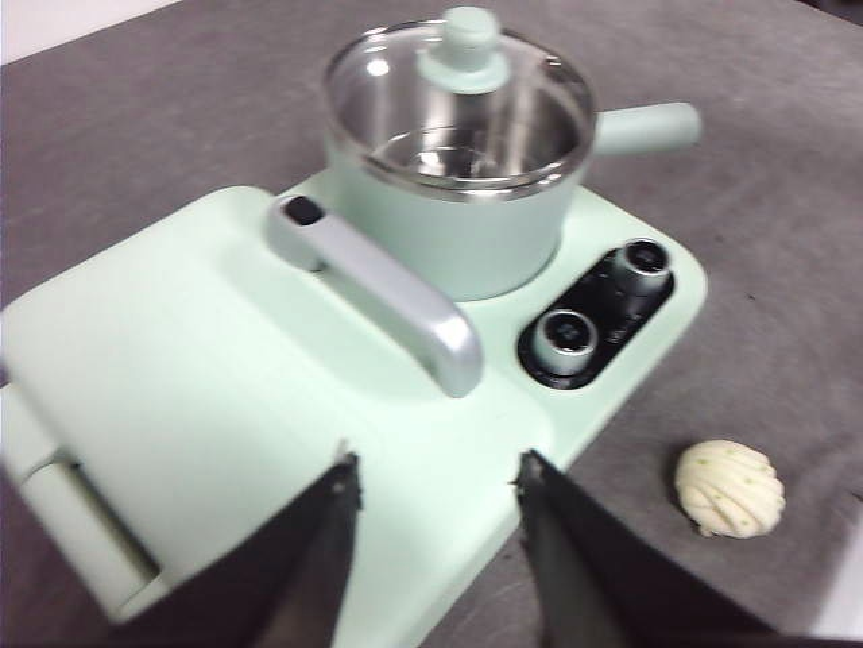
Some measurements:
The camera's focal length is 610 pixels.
Going sideways from the left border of the picture to the silver handle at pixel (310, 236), would the path cross the smooth cream-white bun's horizontal position? -> no
Which side of the silver handle is the inner side, facing the smooth cream-white bun, in the image, right or left? -> right
